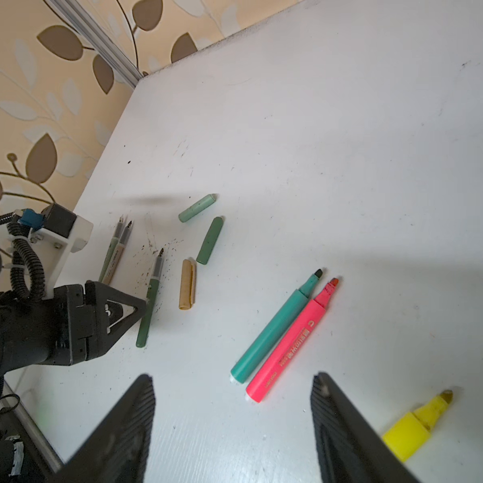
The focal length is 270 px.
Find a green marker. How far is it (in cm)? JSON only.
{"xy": [259, 351], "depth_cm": 24.4}
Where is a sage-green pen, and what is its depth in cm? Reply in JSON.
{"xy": [159, 260], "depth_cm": 37.7}
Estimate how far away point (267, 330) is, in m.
0.247
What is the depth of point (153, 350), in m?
0.320
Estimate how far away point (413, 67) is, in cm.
28.7
